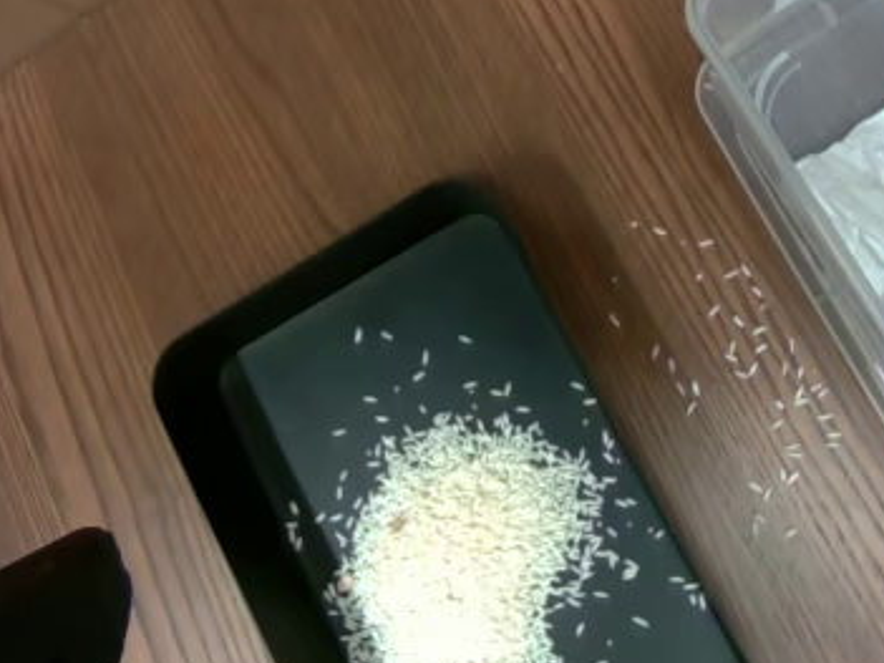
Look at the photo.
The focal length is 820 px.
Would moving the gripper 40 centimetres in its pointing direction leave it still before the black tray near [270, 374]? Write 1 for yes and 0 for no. 0
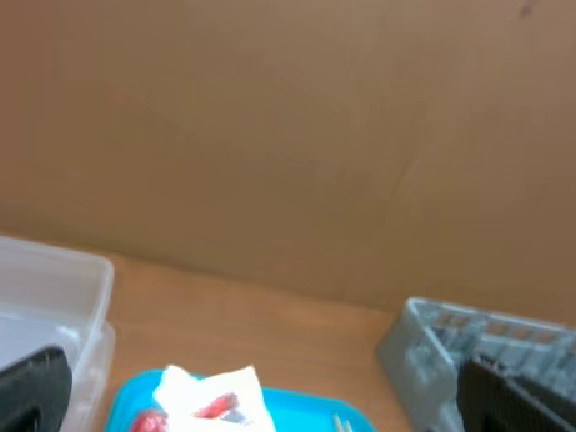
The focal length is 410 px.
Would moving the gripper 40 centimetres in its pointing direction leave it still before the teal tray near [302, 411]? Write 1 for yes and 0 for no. 0
